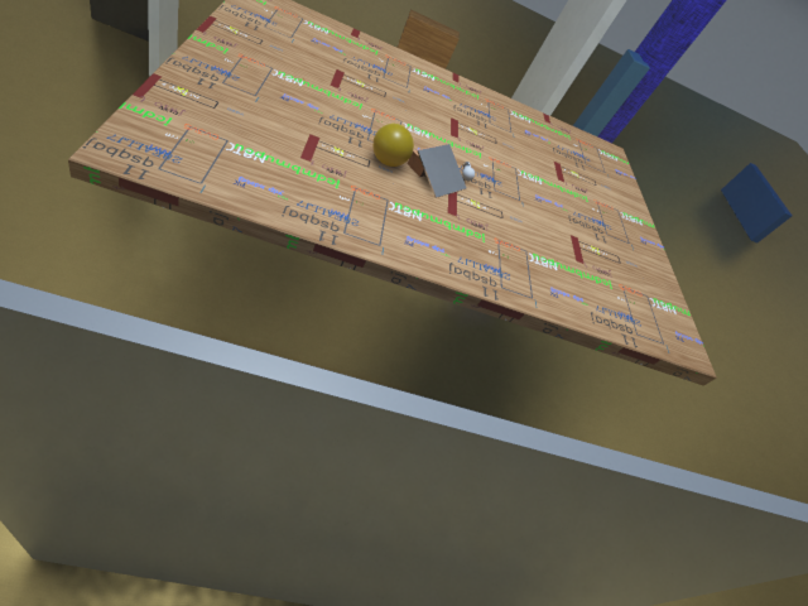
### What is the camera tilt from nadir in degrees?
44

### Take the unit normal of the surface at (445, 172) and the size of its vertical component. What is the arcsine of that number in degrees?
62

